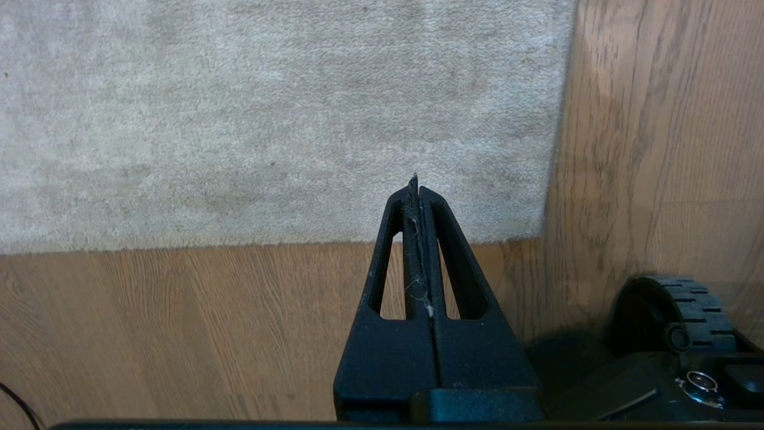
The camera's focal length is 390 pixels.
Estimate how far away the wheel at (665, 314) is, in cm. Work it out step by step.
Actual size ≈ 13.4 cm
Endpoints: (613, 316), (724, 312)
Size in the image = sqrt((724 - 613)^2 + (316 - 312)^2) = 111 px
Depth = focal length * actual size / size in the image = 390 * 13.4 / 111 = 47.1 cm
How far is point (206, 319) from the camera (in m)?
0.590
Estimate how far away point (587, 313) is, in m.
0.561
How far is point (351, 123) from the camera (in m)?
0.452
